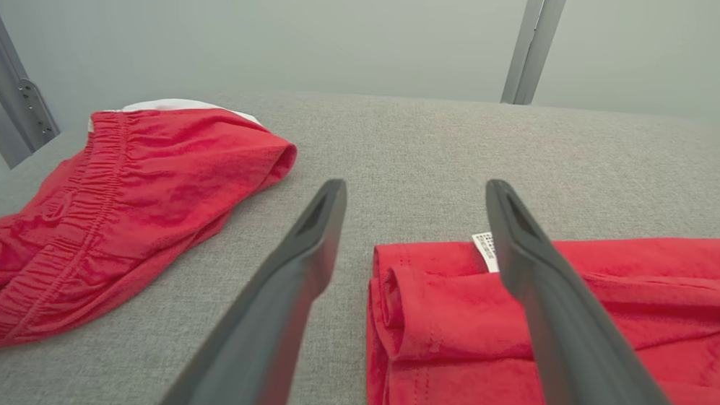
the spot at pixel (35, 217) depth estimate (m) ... 0.204
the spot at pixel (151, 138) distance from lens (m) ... 0.241
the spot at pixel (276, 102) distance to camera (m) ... 0.406
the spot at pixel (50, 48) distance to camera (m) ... 0.685
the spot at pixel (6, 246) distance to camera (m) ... 0.191
